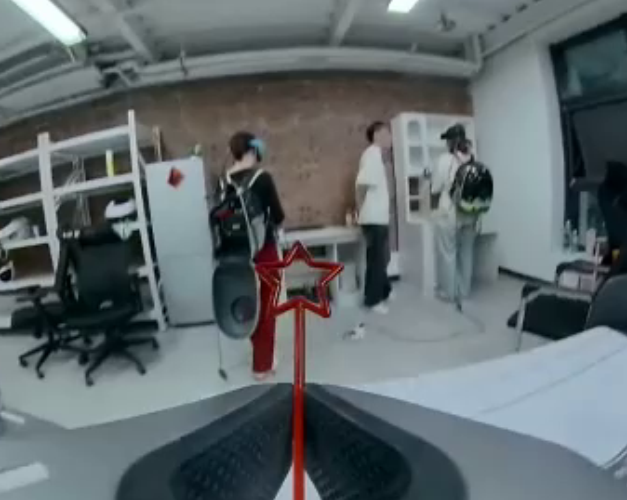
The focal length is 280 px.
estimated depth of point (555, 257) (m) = 2.3
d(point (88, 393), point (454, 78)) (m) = 4.8
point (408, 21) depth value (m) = 2.3
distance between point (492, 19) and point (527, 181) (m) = 1.8
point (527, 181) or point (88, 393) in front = point (88, 393)
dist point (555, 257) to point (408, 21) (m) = 2.8
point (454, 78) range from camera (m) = 3.0
